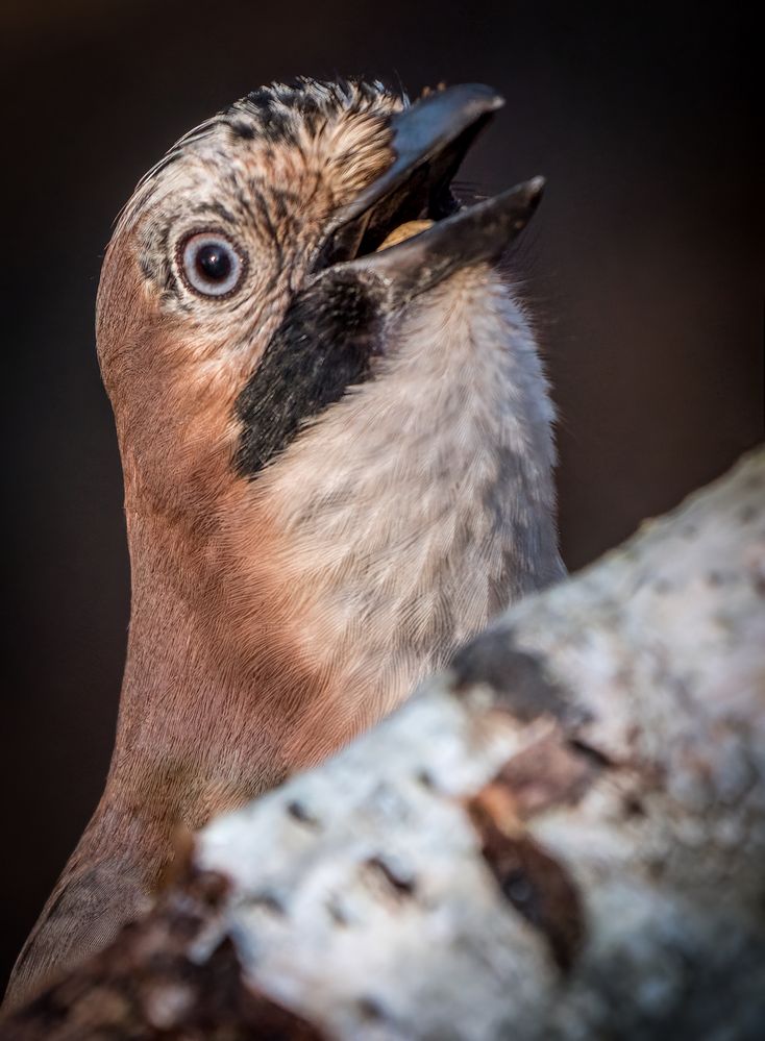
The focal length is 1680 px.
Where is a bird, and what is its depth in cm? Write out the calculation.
Position in the image: (300, 453)
Edge pixels: (25, 997), (400, 91)
Apparent size = sqrt((400 - 25)^2 + (997 - 91)^2) = 981 px
Real size ≈ 13.5 cm
Distance = focal length * real size / apparent size = 1680 * 13.5 / 981 = 23.1 cm
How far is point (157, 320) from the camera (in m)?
0.241
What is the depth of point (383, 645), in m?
0.225
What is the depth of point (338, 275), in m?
0.225
